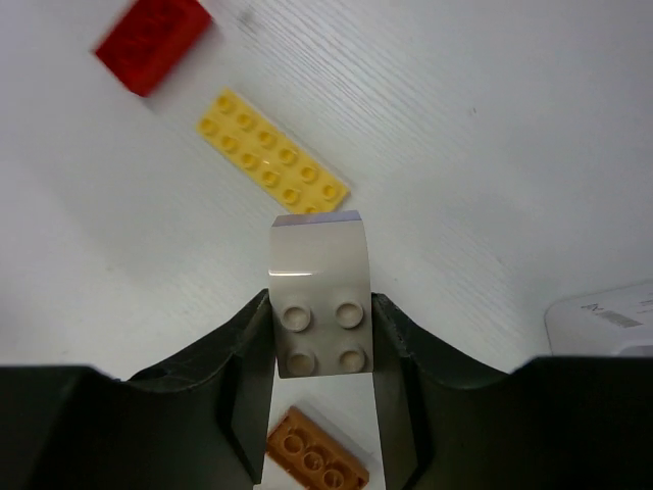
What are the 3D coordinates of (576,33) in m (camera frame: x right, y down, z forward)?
(0.136, -0.113, 0.213)

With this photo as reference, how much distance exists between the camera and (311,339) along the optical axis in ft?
0.420

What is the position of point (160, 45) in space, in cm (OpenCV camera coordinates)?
(-9.1, -11.1, 22.3)

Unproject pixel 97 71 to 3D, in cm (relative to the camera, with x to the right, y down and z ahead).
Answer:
(-14.3, -10.9, 25.2)

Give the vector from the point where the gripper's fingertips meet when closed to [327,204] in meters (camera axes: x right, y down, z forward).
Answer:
(0.002, -0.043, 0.081)

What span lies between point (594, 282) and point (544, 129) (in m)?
0.089

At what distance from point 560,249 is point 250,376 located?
7.84 inches

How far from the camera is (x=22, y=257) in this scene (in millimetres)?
270

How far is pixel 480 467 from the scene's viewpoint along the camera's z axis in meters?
0.048

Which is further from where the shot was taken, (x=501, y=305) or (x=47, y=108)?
(x=47, y=108)

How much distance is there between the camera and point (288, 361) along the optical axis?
12.8 centimetres

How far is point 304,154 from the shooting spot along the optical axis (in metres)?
0.230

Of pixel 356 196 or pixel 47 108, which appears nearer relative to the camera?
pixel 356 196

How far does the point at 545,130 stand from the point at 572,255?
0.071 m

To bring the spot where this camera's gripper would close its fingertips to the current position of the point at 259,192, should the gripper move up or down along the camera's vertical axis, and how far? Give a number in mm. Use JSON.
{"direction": "up", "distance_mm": 52}

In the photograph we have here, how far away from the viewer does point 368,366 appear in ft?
0.429

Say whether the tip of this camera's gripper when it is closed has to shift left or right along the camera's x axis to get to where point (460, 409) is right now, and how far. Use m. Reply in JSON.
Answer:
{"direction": "right", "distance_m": 0.016}

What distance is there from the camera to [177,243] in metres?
0.254

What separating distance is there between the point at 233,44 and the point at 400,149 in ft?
0.387

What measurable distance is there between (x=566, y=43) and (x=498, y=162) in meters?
0.072

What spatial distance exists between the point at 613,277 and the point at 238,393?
226 millimetres

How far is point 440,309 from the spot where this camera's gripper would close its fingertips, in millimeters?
111

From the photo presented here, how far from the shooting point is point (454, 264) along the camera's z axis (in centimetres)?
23.1

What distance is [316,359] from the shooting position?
0.426ft

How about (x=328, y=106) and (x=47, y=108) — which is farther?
(x=47, y=108)
